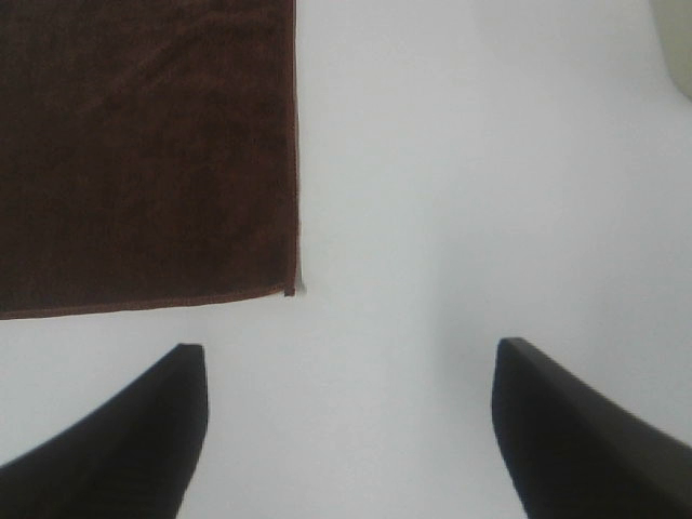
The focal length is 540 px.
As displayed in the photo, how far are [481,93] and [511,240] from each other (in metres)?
0.082

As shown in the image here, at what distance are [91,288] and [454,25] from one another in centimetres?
25.6

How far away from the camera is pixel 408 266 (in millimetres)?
277

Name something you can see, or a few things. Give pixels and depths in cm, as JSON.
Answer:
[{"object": "towel", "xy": [151, 151], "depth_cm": 32.9}]

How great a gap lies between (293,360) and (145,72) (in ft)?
0.674

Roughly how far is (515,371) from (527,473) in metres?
0.019

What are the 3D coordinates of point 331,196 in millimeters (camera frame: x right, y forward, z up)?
(-8, 296, 25)

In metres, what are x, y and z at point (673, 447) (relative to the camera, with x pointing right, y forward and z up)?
(0.046, 0.077, -0.029)

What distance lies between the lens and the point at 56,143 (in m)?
0.347

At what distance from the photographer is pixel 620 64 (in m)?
0.277

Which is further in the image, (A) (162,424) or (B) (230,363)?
(B) (230,363)

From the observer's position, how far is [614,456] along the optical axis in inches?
2.91

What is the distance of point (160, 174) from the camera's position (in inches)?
12.76

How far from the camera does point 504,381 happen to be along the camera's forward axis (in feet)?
0.370

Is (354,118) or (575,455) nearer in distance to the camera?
(575,455)

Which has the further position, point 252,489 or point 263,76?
point 263,76

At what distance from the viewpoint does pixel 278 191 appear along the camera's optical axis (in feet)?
0.996

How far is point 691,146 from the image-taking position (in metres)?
0.259
